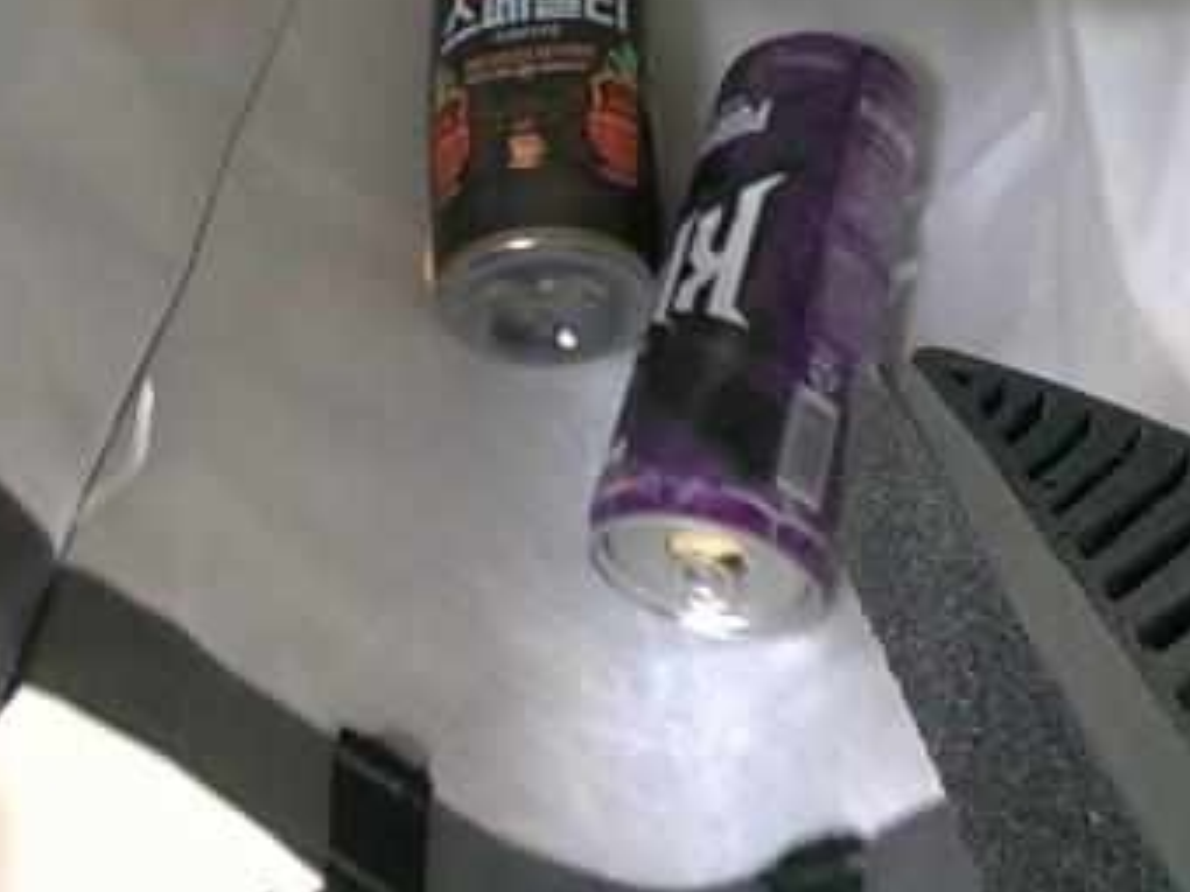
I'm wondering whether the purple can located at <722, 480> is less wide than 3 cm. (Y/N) N
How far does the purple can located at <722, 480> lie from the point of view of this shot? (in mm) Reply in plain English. The purple can located at <722, 480> appears at a camera distance of 292 mm.
